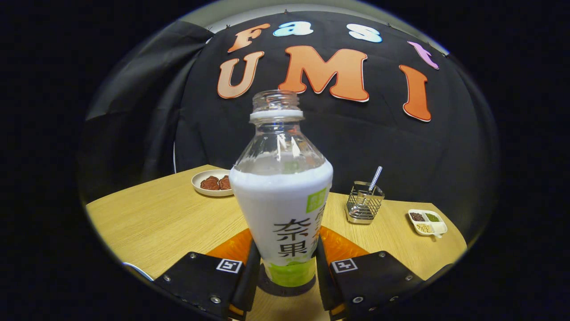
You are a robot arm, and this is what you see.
What's the camera's distance to the spot at (324, 99)? Tell me briefly.

It's about 45.9 centimetres away.

What's the camera's distance to the bottle near (282, 209)? Tell me briefly.

It's about 7.2 centimetres away.

What's the camera's distance to the spot at (163, 169)? Tell me briefly.

It's about 69.8 centimetres away.

